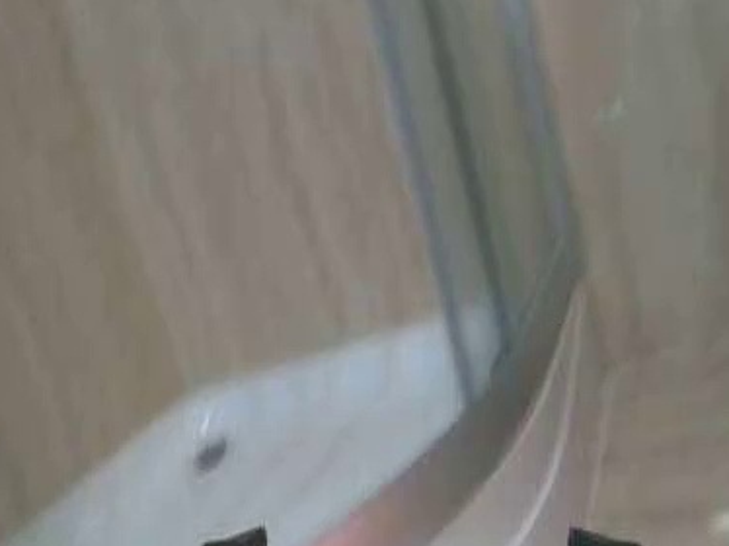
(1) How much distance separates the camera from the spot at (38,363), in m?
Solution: 1.113 m
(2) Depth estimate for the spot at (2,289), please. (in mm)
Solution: 1085 mm
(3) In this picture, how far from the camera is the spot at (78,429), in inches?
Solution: 45.4 in
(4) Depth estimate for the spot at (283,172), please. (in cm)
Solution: 118.8 cm
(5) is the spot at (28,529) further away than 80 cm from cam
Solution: Yes
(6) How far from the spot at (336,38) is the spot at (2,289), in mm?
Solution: 647 mm
